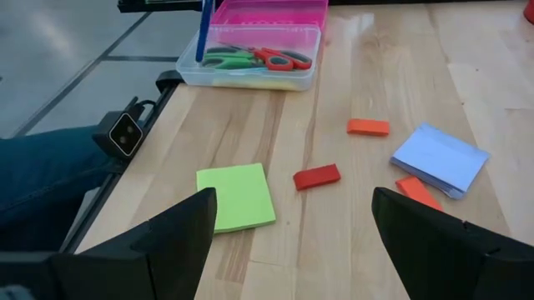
<question>Looking down from my wrist, is the small red rectangular block at (314, 177) off to my left? Answer in JSON.</question>
<answer>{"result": false}</answer>
<question>remaining TCP advance to the small orange block at (370, 127)? [inches] Answer in JSON.</question>
<answer>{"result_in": 9.0}</answer>
<question>Please find the distance between the blue pen and the gripper's fingertips. [inches] Answer in JSON.</question>
<answer>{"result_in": 15.3}</answer>
<question>how far forward must the claw go to be level with the small red rectangular block at (314, 177)
[inches] Answer in JSON.</question>
<answer>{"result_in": 6.8}</answer>
<question>Does the small orange block at (370, 127) sit on the left-hand side of the gripper in this picture? Answer in JSON.</question>
<answer>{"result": false}</answer>
